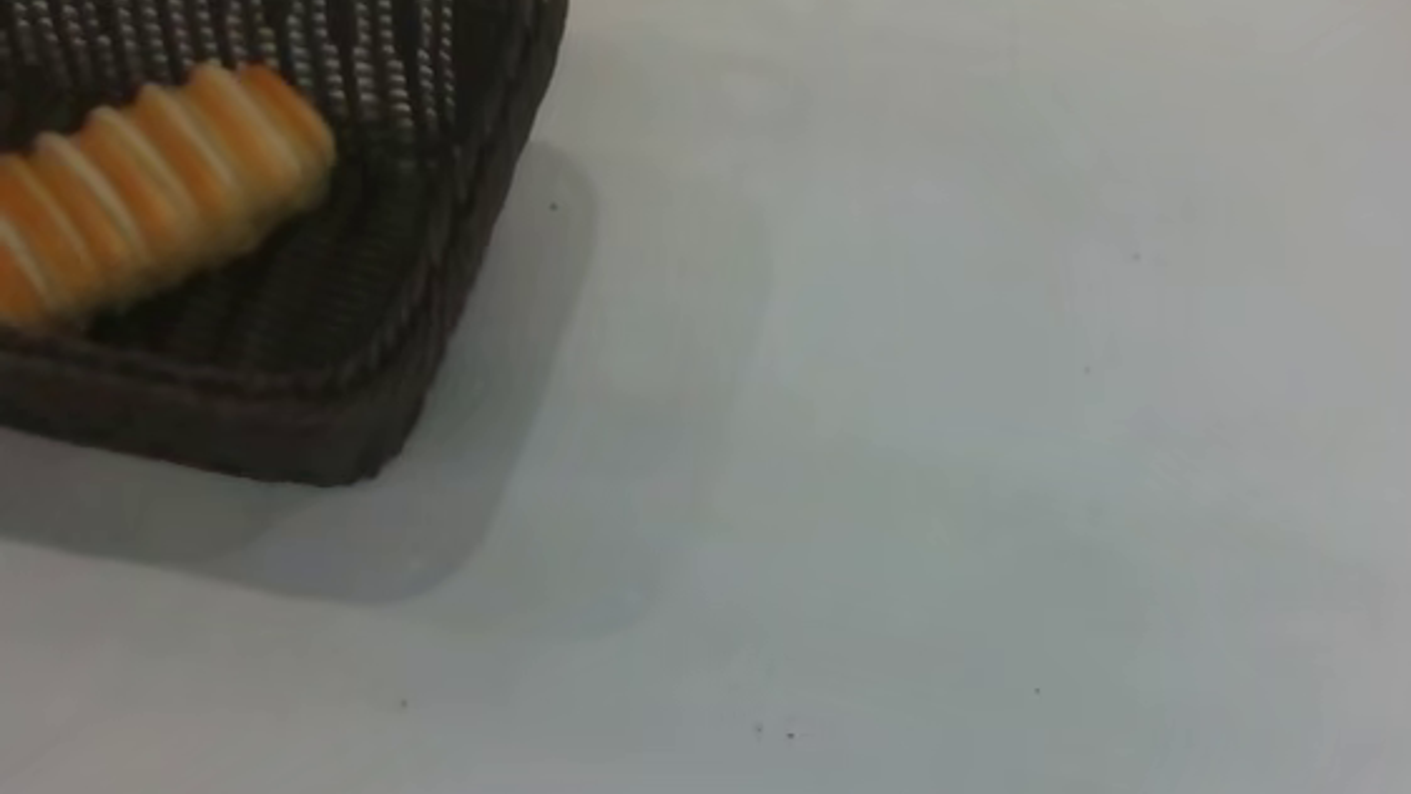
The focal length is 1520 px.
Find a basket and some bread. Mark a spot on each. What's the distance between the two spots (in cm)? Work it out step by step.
Basket: at (247, 388), depth: about 39.2 cm
Bread: at (169, 182), depth: about 48.6 cm
Gap across the image: about 9.4 cm
Depth gap = 48.6 - 39.2 = 9.4 cm
Straight-line distance = sqrt(gap across the image^2 + depth gap^2) = sqrt(9.4^2 + 9.4^2) = 13.3 cm
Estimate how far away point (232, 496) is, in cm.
48.9
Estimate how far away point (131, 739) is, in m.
0.446
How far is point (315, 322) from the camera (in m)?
0.513
